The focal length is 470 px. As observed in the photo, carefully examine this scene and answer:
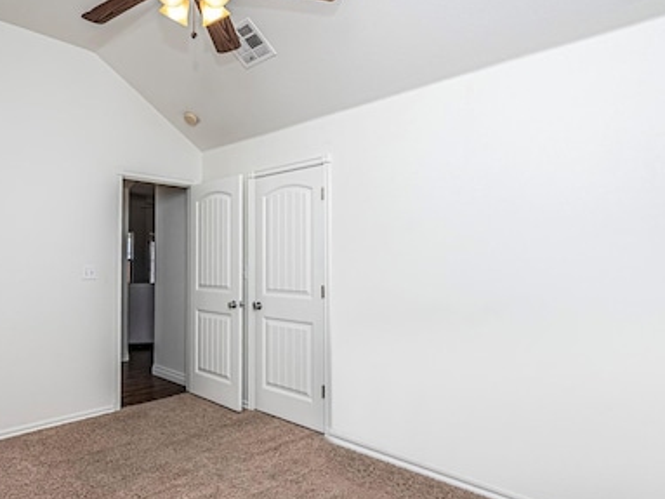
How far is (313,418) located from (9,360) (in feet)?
7.52

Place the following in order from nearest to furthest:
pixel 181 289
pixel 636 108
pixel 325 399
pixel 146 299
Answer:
pixel 636 108 → pixel 325 399 → pixel 181 289 → pixel 146 299

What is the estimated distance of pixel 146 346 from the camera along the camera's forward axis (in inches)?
266

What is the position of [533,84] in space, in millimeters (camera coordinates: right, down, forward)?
(1013, -859, 2696)

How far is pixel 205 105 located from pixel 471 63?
6.84ft

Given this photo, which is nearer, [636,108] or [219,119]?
[636,108]

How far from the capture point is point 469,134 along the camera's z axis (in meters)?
2.90

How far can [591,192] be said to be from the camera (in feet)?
8.31

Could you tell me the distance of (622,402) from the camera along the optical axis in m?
2.46

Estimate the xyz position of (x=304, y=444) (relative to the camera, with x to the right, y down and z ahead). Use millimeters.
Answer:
(-220, 1369, 3346)

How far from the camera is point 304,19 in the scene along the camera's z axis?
2.84m

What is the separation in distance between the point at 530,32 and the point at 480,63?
303 mm

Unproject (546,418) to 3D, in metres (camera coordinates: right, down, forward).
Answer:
(1.06, 0.86, 2.65)

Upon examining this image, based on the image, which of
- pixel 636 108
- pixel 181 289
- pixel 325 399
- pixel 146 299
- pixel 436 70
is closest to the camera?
pixel 636 108

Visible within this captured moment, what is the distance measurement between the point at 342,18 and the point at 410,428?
98.6 inches

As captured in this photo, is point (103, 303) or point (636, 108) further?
point (103, 303)

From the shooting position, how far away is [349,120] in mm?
3433

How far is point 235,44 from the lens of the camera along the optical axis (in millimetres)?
2463

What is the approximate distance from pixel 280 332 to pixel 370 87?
1.97 metres

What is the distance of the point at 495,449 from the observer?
2788mm

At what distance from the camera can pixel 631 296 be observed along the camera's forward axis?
2443 millimetres

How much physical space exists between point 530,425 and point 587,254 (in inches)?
36.4

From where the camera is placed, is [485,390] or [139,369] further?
[139,369]
